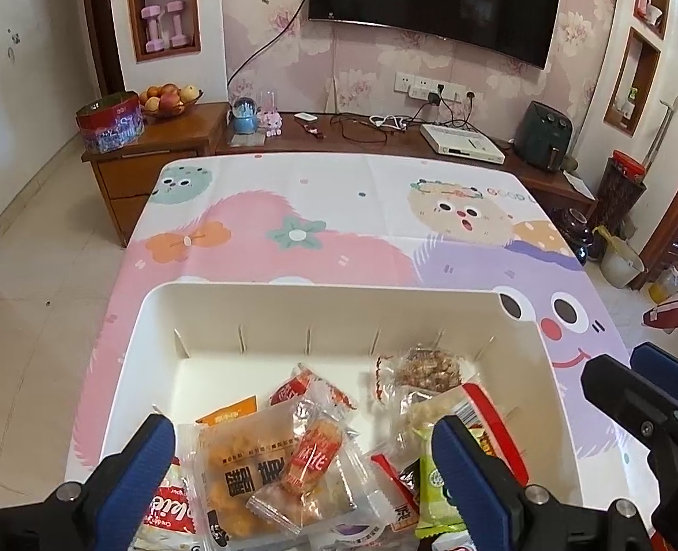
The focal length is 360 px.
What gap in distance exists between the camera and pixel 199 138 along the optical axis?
106.0cm

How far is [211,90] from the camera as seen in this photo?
129.8cm

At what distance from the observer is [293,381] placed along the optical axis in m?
0.271

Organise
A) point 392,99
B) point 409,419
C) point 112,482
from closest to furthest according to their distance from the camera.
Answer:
point 112,482, point 409,419, point 392,99

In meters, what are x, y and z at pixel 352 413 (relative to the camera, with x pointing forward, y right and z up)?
(0.284, 0.013, -0.116)

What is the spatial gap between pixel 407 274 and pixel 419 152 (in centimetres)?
109.0

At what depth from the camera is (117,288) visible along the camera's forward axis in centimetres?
35.7

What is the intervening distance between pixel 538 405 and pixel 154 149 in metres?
1.248

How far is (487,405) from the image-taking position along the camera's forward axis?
207mm

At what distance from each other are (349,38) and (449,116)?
1.962 feet

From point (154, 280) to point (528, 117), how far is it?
67.97 inches

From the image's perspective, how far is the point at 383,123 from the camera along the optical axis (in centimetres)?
149.6

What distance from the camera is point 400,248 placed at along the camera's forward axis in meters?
0.442

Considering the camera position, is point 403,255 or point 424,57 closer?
point 403,255

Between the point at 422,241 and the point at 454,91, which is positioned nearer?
the point at 422,241

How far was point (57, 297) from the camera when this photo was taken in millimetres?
1129

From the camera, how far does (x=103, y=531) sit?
0.049m

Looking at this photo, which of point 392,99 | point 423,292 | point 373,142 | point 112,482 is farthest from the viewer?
point 392,99

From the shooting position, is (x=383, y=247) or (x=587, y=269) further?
(x=587, y=269)

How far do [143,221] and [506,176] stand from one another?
2.152 feet

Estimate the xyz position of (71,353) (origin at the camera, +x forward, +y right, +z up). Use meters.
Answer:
(0.971, -0.939, -0.247)

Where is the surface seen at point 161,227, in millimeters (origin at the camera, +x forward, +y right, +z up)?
(435, -236, 72)

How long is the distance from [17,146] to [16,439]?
188.0 centimetres
